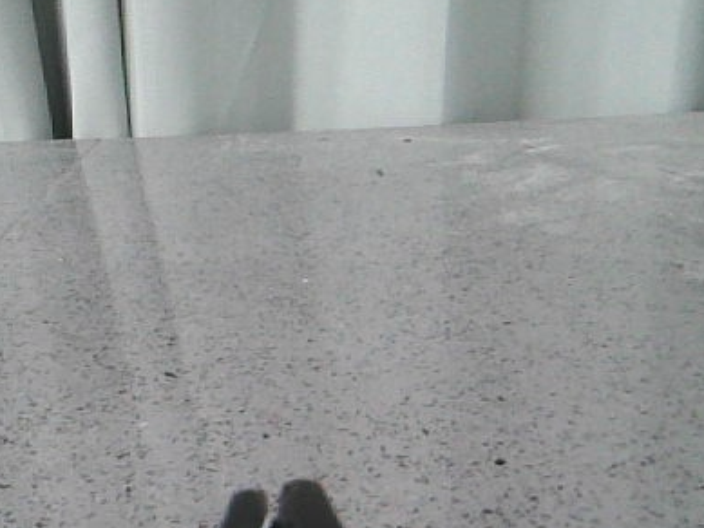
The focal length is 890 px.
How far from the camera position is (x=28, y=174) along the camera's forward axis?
58.2cm

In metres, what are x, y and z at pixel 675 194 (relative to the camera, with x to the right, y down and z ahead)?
(0.173, -0.037, 0.503)

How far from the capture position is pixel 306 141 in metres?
0.637

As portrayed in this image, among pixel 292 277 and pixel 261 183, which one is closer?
pixel 292 277

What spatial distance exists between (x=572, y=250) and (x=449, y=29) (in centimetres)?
25.7

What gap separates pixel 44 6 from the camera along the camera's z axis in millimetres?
645

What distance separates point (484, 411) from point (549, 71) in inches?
16.55

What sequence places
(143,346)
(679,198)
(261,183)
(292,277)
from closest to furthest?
(143,346), (292,277), (679,198), (261,183)

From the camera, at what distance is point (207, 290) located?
40.2cm

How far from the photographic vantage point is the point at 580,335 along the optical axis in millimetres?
353

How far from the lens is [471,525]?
0.249m

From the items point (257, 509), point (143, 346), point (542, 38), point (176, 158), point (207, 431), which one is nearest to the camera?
point (257, 509)

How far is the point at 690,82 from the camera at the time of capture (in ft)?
2.170

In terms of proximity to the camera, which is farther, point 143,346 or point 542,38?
point 542,38

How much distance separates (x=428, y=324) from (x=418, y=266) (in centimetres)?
6.1

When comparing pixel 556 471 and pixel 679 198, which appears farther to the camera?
pixel 679 198

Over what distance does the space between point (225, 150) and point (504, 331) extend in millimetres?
318

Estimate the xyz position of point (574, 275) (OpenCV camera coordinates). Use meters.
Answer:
(0.098, 0.006, 0.406)

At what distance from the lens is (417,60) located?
646 millimetres

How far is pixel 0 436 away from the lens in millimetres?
292

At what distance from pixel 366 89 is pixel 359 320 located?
326 mm

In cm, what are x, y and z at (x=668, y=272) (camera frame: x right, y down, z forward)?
(13.8, 0.4, 40.8)

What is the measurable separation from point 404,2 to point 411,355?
359 millimetres
